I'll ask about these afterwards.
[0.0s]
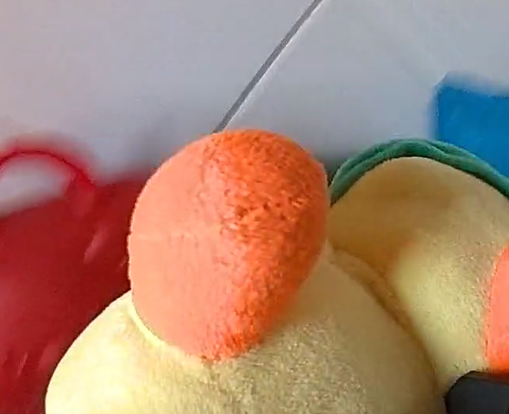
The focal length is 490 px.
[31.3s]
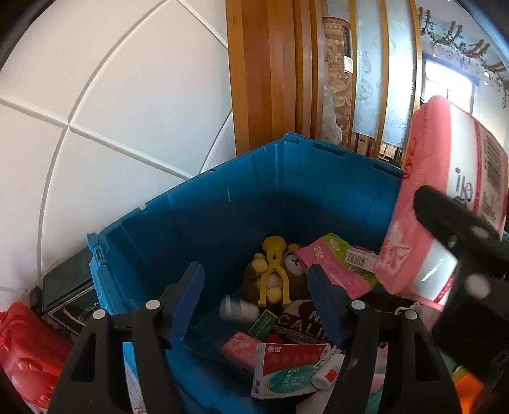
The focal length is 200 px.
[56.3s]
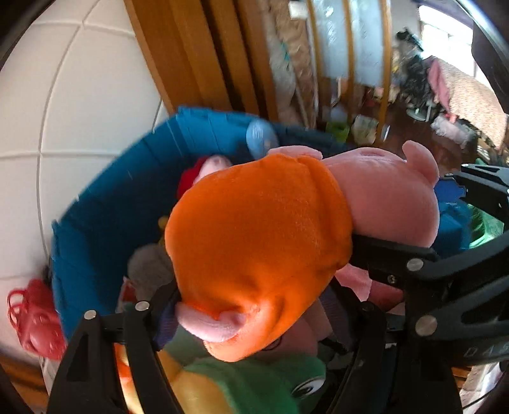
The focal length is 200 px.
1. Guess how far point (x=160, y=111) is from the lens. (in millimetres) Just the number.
566
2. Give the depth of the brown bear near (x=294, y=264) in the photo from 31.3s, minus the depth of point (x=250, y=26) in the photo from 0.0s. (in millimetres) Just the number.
-103
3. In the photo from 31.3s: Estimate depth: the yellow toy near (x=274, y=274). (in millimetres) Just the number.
348
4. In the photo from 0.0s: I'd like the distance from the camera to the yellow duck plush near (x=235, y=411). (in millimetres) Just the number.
82
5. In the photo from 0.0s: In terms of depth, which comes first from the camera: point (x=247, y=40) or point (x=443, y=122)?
point (x=443, y=122)
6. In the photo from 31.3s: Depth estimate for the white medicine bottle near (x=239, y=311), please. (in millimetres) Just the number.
347
